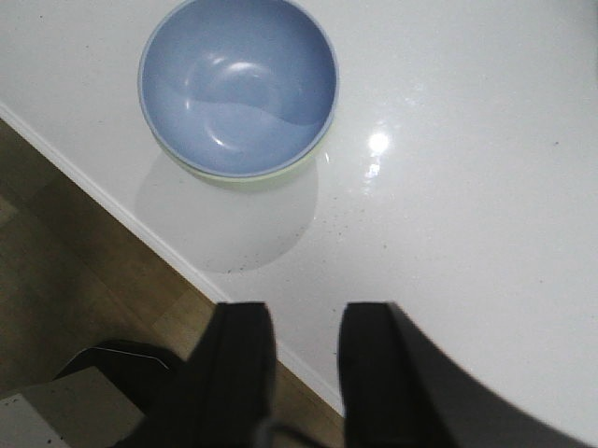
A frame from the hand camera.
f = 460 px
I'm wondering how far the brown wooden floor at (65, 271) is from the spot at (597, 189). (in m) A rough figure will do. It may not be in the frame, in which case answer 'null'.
1.08 m
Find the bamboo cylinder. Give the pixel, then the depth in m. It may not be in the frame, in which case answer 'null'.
null
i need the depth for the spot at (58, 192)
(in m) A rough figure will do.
1.18 m
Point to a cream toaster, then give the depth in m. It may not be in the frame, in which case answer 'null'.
null
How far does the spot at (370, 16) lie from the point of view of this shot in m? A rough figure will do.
0.43 m
